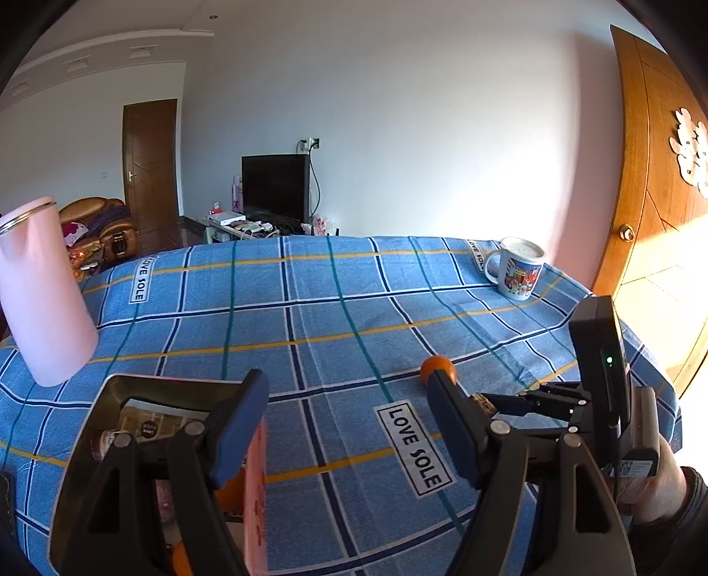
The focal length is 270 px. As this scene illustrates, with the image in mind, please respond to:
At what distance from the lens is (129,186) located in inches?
106.95

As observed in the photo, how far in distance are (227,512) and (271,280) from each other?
0.31 m

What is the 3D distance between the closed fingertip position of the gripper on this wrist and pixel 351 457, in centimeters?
10.4

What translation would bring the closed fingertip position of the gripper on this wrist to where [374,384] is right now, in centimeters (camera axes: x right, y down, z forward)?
(2.8, 4.6, 13.0)

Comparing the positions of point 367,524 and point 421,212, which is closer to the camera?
point 367,524

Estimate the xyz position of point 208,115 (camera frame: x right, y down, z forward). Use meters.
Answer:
(-1.620, -2.200, 2.301)

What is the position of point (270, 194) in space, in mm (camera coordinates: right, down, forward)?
(-528, -755, 1731)

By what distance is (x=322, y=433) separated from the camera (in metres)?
0.21

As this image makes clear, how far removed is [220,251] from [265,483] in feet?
1.12

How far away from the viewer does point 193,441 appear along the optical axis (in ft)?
0.22

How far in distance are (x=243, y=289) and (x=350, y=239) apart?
20.1cm

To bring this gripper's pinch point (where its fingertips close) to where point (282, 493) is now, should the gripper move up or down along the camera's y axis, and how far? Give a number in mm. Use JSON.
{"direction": "down", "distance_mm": 102}

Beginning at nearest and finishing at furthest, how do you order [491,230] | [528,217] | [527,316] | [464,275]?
[527,316], [464,275], [528,217], [491,230]

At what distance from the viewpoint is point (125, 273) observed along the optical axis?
33.1cm

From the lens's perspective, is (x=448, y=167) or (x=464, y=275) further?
(x=448, y=167)

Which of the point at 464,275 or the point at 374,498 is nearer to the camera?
the point at 374,498

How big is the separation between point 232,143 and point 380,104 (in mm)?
1690

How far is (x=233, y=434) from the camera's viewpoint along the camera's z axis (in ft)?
0.25

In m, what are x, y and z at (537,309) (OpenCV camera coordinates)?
(0.358, 0.012, 0.414)

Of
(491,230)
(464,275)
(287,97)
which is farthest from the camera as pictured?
(287,97)

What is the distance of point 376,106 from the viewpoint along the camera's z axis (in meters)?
1.18

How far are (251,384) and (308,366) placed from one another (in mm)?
179

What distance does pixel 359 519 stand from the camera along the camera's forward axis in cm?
14.3

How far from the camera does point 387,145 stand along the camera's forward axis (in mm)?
1248

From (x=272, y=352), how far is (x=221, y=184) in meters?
2.89

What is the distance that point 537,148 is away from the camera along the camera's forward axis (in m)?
0.78

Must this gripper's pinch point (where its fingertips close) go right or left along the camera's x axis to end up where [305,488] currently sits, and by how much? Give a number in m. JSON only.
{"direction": "left", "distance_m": 0.029}
